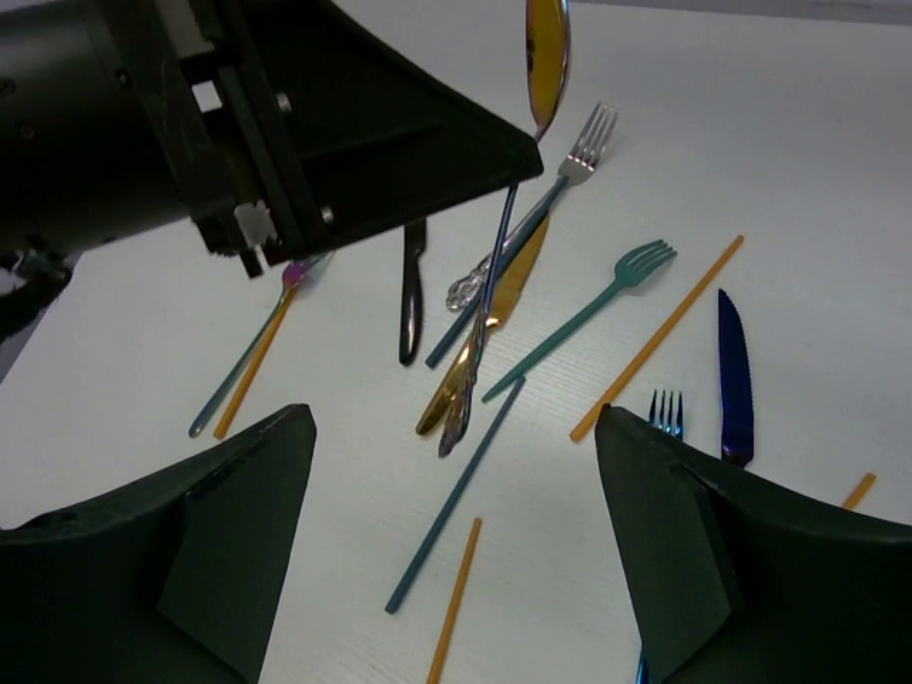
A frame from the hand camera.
Left/right direction to push the black knife @ 409,302 to the silver fork @ 580,163: right.
The gripper lines up with the gold knife @ 510,284 by moving to the right.
Sliding the silver fork @ 580,163 over to the black knife @ 409,302 would move it in the image in this vertical direction: down.
Vertical direction in the photo, the silver fork @ 580,163 to the gold knife @ 510,284: down.
